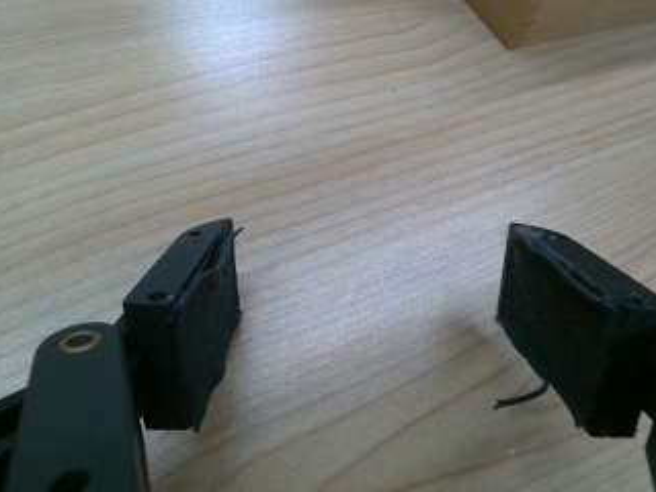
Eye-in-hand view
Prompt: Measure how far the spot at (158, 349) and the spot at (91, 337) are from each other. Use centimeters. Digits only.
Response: 0.9

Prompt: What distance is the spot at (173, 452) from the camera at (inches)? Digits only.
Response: 3.6

